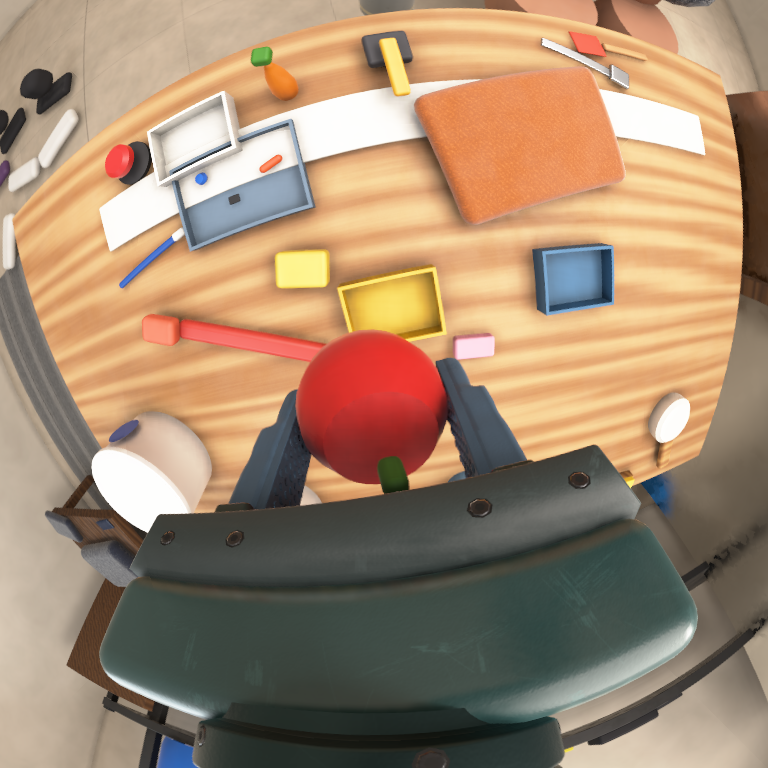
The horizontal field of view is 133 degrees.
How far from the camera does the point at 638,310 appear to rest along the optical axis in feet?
1.286

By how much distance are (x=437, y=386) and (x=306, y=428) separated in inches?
1.90

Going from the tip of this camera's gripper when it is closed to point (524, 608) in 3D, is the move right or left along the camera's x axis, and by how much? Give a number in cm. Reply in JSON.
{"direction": "right", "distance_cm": 2.4}

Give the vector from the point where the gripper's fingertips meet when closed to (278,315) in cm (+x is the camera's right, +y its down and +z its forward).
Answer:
(-12.6, -8.9, 23.9)

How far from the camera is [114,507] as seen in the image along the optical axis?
403mm

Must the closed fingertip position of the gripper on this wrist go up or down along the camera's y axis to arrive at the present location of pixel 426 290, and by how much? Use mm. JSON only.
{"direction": "up", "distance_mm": 114}

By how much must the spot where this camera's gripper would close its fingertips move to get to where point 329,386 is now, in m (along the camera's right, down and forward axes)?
(-0.013, -0.003, -0.046)

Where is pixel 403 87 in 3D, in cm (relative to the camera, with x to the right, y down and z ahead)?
(2.0, -30.0, 24.1)

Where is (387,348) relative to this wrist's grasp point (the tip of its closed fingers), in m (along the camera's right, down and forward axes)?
(0.006, -0.016, -0.041)

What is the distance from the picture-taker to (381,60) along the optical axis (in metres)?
0.234

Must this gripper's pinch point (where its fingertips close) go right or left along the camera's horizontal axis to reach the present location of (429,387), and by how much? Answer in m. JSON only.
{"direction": "right", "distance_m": 0.020}

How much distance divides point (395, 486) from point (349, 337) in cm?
5.7

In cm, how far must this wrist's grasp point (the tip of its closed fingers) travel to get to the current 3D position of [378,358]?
4.7

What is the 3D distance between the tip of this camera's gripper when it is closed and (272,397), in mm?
329

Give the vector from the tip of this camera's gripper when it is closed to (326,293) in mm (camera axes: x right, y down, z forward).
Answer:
(-64, -112, 229)

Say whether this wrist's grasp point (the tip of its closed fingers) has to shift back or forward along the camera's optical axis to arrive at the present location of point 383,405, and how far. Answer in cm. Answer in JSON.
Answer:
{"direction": "back", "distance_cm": 4.9}

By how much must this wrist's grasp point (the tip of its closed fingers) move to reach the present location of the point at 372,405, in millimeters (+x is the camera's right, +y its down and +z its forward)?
(1, 3, -49)

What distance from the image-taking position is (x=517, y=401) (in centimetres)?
45.8

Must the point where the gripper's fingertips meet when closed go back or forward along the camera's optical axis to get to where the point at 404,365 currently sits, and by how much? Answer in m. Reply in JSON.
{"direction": "back", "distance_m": 0.044}

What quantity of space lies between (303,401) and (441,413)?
0.159 ft
